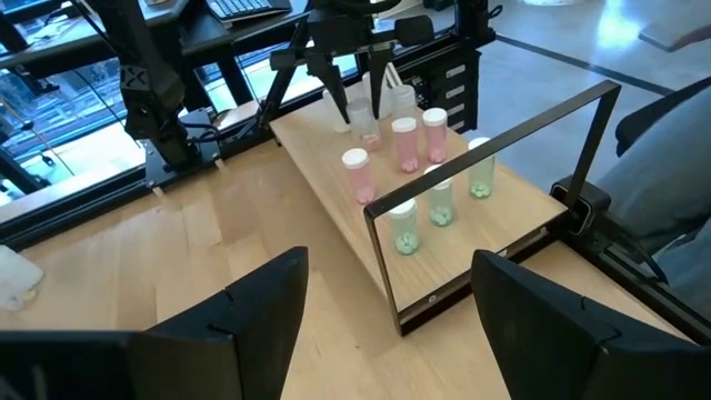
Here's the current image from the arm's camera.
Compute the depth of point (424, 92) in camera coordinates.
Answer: ~73.9 centimeters.
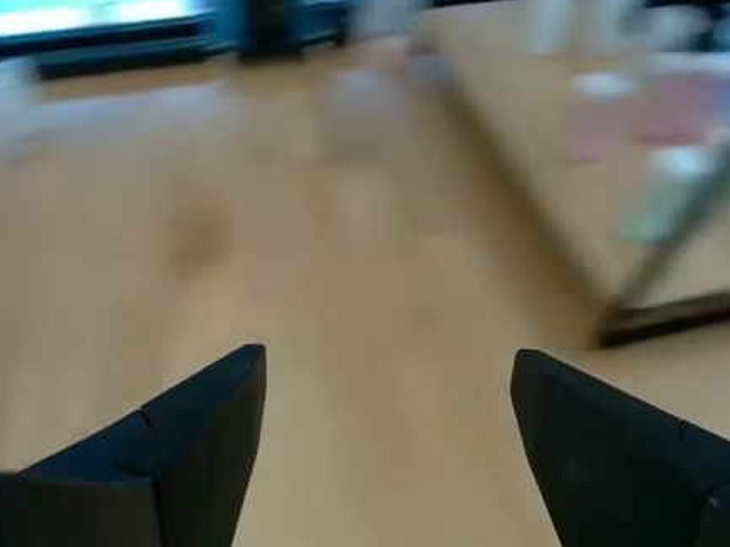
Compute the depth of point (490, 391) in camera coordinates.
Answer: ~34.3 centimeters.
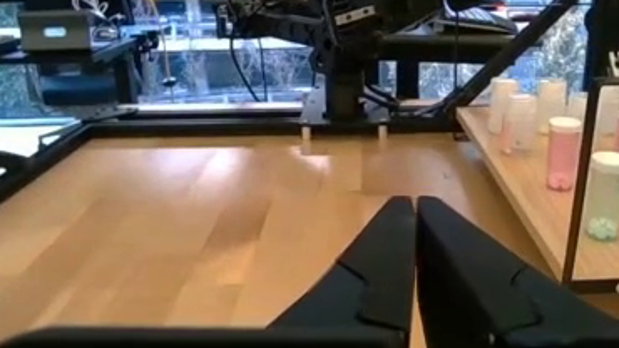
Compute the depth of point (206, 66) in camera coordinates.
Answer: ~321.3 centimeters.
